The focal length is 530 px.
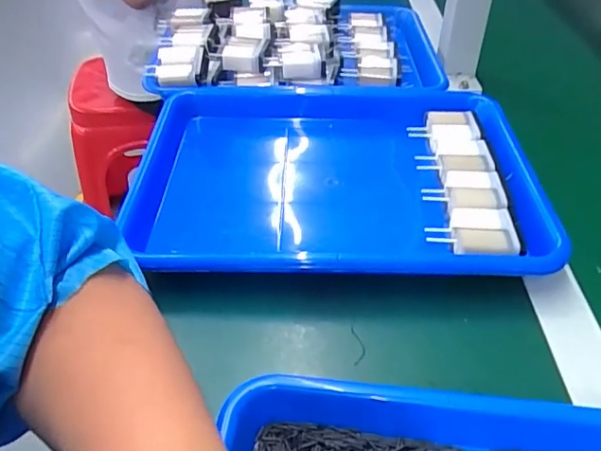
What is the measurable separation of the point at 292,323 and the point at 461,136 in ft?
0.803

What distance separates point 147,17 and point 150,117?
0.214m

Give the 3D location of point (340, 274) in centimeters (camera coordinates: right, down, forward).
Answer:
(3.0, 3.7, 40.4)

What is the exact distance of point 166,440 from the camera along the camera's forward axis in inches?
8.85

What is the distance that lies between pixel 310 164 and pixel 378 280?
14.5 centimetres

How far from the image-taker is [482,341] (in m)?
0.367

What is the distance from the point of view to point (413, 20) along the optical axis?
27.90 inches

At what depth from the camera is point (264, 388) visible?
30.3cm

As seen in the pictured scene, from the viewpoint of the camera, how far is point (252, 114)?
55.1 centimetres

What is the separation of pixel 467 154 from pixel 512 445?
258 millimetres

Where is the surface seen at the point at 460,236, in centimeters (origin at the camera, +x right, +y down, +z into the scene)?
(11.8, 0.8, 39.6)

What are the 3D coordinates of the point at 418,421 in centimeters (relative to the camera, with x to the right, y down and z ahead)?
(6.6, 10.9, 29.9)

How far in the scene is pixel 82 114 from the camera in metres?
1.142

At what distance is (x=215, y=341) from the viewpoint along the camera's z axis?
0.368 m

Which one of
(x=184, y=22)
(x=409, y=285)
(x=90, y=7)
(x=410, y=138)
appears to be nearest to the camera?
(x=409, y=285)

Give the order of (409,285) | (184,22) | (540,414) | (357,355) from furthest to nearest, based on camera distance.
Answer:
(184,22) > (409,285) > (357,355) > (540,414)

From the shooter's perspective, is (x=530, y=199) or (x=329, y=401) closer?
(x=329, y=401)

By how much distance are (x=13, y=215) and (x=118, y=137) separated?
2.917 feet

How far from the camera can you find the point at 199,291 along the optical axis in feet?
1.290

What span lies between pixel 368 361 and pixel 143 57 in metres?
0.873

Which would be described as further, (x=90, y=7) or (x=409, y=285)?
(x=90, y=7)

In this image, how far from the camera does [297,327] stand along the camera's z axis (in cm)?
37.5

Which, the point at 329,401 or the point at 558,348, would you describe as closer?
the point at 329,401
